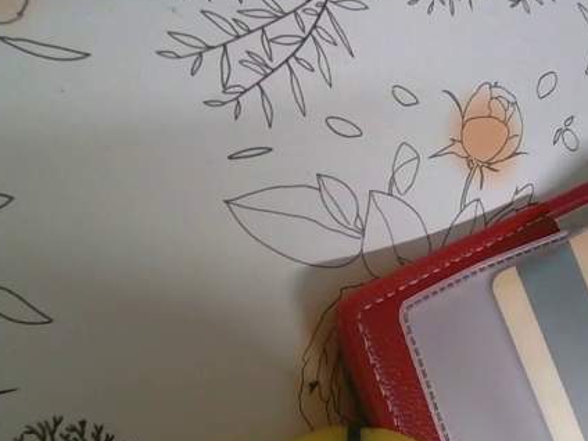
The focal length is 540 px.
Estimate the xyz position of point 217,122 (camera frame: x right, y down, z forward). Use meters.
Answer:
(-0.013, -0.016, 0.093)

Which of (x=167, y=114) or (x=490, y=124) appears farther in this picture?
(x=490, y=124)

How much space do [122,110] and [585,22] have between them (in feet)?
0.364

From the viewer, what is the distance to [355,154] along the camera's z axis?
0.102 metres

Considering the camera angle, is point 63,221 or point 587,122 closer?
point 63,221

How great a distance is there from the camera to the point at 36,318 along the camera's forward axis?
0.263 feet

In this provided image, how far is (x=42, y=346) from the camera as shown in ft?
0.262

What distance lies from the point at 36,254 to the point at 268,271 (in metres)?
0.035

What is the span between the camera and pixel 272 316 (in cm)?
9.2

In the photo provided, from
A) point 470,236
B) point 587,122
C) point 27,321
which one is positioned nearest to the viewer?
point 27,321

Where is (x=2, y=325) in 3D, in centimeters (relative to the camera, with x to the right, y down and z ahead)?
(-4.1, 1.5, 7.9)

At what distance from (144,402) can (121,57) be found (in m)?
0.054

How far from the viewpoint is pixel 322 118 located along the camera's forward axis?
0.329 feet

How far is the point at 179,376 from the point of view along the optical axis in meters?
0.086

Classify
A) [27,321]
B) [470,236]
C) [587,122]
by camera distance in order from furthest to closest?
[587,122], [470,236], [27,321]

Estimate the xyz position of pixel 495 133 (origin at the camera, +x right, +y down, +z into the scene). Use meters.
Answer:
(0.044, -0.019, 0.115)

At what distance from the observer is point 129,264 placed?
0.280ft

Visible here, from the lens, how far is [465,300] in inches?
3.83

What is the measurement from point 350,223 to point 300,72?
2.9 centimetres

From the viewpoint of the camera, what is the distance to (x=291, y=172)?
0.318ft

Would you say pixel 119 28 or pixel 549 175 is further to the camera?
pixel 549 175

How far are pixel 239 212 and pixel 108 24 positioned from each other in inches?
1.40

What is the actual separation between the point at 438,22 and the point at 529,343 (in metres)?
0.068
